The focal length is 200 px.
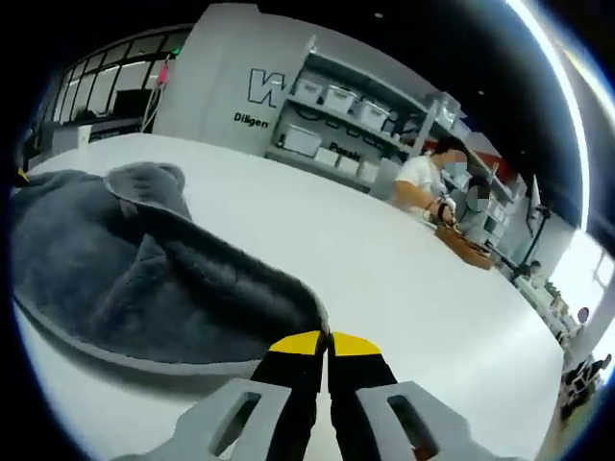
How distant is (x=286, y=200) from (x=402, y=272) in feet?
0.98

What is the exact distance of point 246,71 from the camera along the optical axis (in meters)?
1.76

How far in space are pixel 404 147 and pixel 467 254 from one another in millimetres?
1683

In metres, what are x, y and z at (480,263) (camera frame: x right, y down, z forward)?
(0.766, 0.116, 0.735)

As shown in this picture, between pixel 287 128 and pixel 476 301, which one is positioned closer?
pixel 476 301

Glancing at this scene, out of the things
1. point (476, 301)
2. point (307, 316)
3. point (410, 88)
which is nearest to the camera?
point (307, 316)

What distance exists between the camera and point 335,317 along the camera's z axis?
0.20 meters

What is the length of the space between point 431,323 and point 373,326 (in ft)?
0.39

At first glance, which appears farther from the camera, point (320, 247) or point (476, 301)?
point (476, 301)

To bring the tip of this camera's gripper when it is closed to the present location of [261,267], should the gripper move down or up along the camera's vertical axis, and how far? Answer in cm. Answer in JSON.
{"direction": "up", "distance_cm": 3.3}

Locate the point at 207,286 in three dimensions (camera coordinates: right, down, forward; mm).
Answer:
(-95, 40, 151)

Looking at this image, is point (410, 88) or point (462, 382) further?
point (410, 88)

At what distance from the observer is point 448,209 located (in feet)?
3.04

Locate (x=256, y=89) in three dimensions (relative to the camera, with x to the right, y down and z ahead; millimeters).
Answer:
(-781, -1855, 1933)

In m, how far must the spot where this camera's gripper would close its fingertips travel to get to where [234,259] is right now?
0.09

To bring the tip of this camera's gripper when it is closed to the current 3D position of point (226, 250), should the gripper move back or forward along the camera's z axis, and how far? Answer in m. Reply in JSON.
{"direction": "forward", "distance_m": 0.032}

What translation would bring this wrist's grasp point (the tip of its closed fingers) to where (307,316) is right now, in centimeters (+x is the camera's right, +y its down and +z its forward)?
(-2.0, -0.1, 0.8)

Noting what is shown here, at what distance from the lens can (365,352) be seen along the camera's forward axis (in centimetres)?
8.4

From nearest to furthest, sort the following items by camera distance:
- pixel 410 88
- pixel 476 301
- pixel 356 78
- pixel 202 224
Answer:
pixel 202 224, pixel 476 301, pixel 356 78, pixel 410 88

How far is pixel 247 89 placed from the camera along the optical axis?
1.91 meters

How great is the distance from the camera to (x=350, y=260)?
32.8cm

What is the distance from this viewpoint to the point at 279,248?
0.919 ft

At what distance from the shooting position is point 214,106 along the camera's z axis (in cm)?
188.4

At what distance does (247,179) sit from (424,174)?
1063mm

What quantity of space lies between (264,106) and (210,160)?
2.10 metres

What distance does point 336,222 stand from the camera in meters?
0.46

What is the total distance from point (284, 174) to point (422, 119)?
2.50 meters
